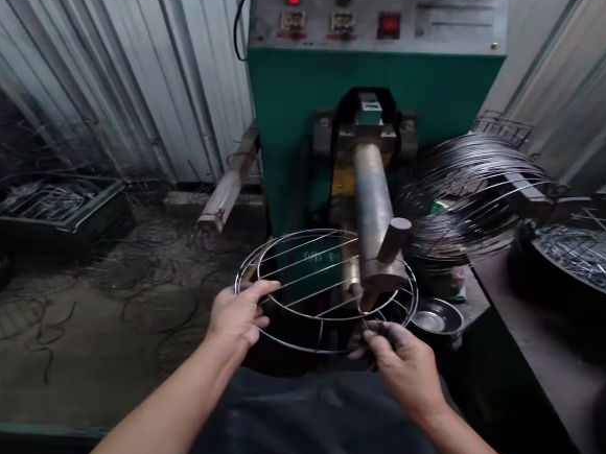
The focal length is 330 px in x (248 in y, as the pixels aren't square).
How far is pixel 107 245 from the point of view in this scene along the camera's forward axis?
1.36m

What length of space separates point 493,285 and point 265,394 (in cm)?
52.9

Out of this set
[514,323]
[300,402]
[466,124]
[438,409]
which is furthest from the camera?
[514,323]

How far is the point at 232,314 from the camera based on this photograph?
14.27 inches

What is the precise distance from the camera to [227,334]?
1.144 ft

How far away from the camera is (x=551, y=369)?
0.54 meters

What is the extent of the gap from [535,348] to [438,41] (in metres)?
0.68

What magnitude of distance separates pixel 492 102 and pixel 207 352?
132.5 cm

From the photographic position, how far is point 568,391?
508 mm

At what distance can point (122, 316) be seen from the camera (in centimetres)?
120.2

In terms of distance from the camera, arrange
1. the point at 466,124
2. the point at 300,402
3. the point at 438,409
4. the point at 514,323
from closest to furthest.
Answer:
1. the point at 438,409
2. the point at 300,402
3. the point at 466,124
4. the point at 514,323

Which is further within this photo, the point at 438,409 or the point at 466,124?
the point at 466,124

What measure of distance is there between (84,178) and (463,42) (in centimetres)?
139.9

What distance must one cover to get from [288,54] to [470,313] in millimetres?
1232

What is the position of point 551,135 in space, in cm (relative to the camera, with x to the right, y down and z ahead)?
(95.2, -46.4, 125.3)

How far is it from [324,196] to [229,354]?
0.45 m

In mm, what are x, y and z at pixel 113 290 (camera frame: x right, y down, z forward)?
(-722, 324, 1274)

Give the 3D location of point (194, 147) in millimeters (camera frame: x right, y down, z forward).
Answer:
(-430, -417, 1335)

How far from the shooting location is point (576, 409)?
0.49 m

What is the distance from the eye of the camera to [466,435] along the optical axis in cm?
28.6

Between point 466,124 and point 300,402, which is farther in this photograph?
point 466,124

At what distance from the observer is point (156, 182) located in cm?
152.6
